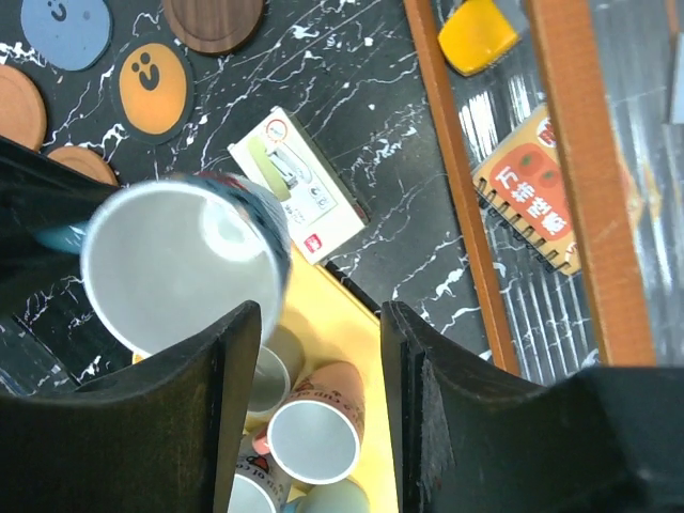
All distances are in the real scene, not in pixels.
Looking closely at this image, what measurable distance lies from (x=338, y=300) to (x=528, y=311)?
0.514 feet

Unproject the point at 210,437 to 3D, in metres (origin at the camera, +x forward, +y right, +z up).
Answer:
(0.085, -0.027, -0.036)

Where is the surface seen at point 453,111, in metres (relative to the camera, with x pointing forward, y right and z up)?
(0.307, 0.081, 0.109)

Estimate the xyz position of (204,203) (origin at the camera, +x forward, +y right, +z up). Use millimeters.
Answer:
(224, -74, 30)

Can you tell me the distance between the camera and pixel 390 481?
0.39 metres

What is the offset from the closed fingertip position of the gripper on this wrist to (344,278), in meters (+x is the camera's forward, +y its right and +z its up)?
(0.215, 0.010, 0.001)

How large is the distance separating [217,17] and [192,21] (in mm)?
22

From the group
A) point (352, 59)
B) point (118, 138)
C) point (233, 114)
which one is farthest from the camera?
point (118, 138)

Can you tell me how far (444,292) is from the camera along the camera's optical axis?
1.148 ft

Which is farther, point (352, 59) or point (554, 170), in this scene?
point (352, 59)

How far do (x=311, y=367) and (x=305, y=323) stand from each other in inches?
1.66

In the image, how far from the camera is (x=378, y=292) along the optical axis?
1.184 feet

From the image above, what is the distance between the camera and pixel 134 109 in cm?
37.2

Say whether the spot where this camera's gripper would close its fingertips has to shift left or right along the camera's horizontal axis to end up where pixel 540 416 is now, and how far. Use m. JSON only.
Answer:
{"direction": "right", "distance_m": 0.029}

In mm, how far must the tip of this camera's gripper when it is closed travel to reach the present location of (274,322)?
34

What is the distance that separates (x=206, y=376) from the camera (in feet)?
0.27

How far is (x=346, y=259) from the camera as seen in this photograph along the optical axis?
36.1 centimetres

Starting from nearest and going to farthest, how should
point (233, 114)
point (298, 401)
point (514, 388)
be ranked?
point (514, 388)
point (298, 401)
point (233, 114)

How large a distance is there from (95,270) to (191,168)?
22.2 centimetres

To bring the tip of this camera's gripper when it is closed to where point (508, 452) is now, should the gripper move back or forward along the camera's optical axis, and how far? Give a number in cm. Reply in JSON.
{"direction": "back", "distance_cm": 9.8}

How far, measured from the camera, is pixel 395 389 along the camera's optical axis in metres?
0.11

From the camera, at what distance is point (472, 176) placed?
31.5 cm

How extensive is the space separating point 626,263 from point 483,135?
0.574ft

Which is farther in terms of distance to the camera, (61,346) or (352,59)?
(61,346)

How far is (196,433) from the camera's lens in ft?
0.25

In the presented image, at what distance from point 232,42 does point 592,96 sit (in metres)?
0.28
